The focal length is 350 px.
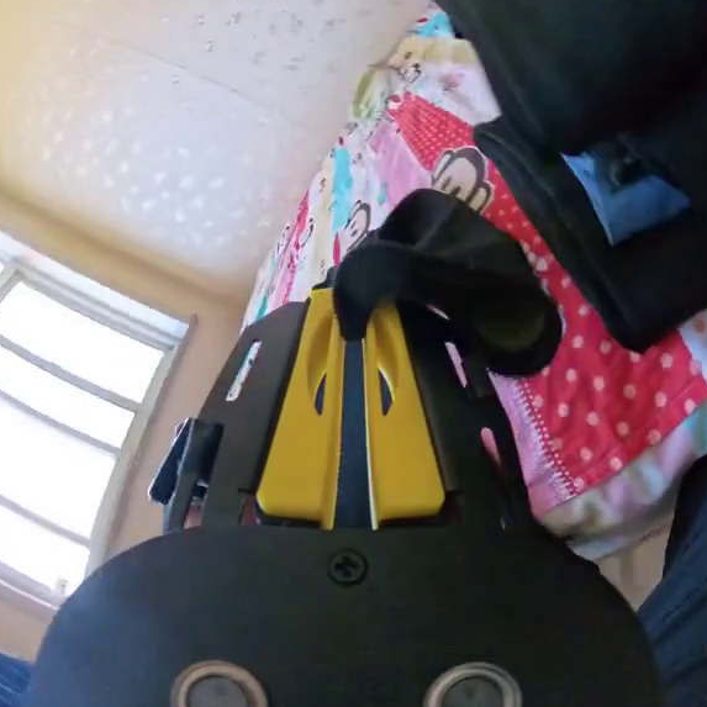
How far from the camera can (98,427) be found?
1575 mm

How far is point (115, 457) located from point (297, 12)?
232.7cm

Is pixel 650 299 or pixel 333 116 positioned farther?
pixel 333 116

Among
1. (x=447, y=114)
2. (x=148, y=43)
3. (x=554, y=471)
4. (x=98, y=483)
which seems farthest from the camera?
(x=98, y=483)

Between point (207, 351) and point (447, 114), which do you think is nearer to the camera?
point (447, 114)

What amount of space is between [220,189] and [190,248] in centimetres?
47.2

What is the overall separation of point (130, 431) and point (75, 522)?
22.73 inches

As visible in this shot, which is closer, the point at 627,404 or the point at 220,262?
the point at 627,404

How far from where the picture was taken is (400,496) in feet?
0.21

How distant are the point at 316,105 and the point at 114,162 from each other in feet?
3.94

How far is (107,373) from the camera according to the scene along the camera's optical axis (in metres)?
1.76

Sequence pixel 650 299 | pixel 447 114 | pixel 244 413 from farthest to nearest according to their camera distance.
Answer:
pixel 447 114
pixel 650 299
pixel 244 413

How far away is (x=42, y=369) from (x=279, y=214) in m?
1.65

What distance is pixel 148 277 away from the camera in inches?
78.11

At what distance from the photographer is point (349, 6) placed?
38.92 inches

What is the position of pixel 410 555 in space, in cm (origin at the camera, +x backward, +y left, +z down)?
(-5.1, -0.9, 3.3)

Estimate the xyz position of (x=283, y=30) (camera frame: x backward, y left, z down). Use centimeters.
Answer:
(-106.1, 30.3, -138.8)

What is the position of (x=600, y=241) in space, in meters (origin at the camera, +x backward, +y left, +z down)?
(-0.181, -0.158, -0.065)

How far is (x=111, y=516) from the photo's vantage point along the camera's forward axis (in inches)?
51.64

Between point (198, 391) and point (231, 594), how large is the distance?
198.1cm

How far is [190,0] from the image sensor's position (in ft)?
2.95

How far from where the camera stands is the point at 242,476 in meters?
0.07

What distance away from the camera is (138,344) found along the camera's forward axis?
1.98 metres
